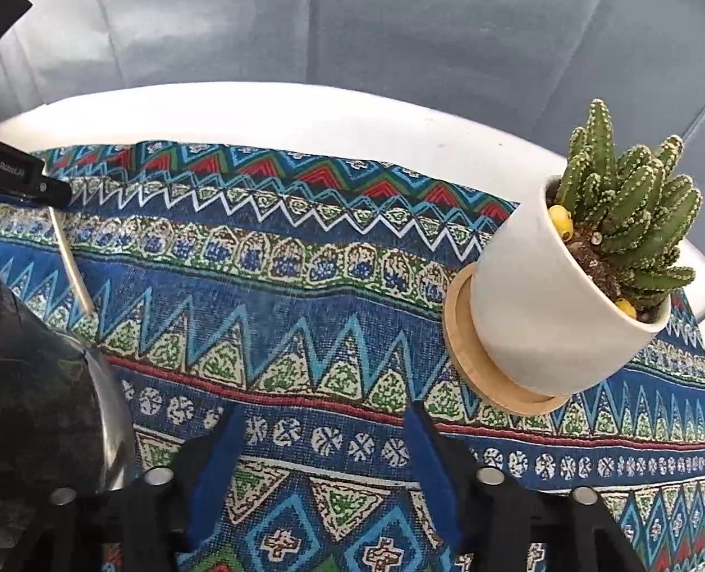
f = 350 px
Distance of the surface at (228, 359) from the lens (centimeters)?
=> Around 16.9 centimeters.
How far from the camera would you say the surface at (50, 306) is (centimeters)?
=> Approximately 16.7 centimeters.
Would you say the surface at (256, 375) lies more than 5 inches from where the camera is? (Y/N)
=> Y
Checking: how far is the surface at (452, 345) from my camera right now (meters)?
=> Approximately 0.184 meters.
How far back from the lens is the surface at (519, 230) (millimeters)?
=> Looks like 143 millimeters.
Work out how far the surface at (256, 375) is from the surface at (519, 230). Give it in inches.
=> That's roughly 5.7 inches.
